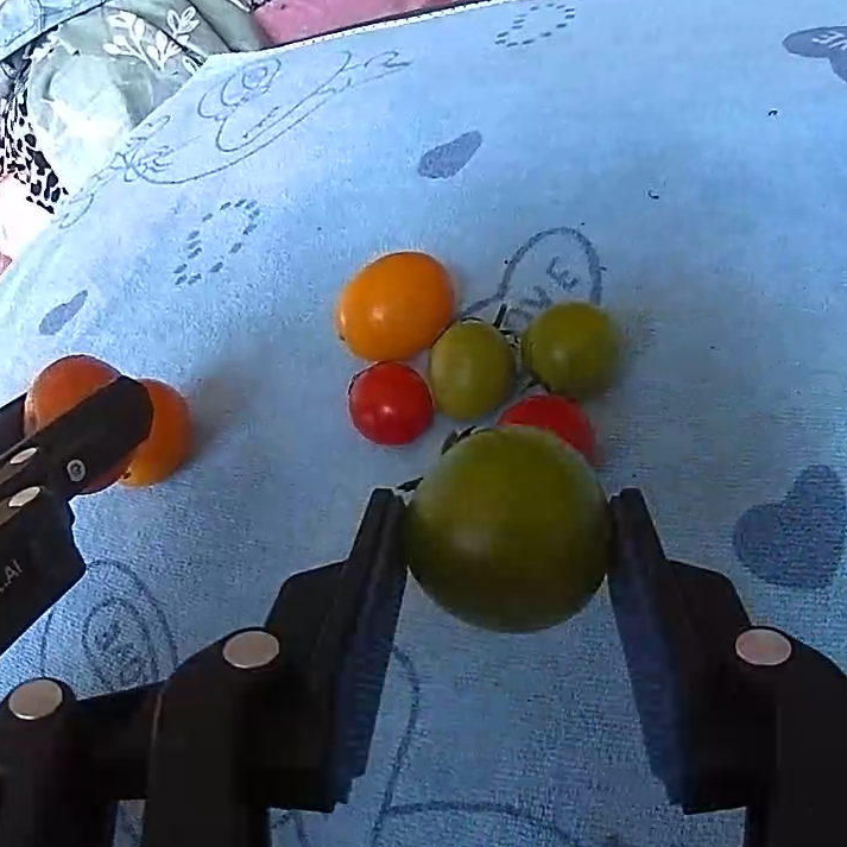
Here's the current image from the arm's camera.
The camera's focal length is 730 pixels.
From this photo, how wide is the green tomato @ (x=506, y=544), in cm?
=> 3.2 cm
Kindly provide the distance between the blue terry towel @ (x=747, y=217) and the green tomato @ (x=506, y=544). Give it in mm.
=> 200 mm
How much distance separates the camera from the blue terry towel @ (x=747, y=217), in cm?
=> 26.7 cm
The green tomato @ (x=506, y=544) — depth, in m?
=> 0.108 m
